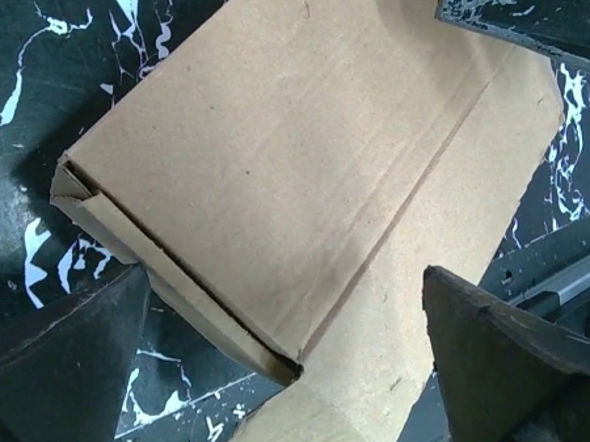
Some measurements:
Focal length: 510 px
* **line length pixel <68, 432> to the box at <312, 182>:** 3.8 in
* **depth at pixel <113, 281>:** 5.0 in
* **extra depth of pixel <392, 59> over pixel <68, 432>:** 3.3 in
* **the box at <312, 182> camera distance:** 6.4 in
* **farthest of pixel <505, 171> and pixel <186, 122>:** pixel <505, 171>
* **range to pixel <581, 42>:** 6.3 in
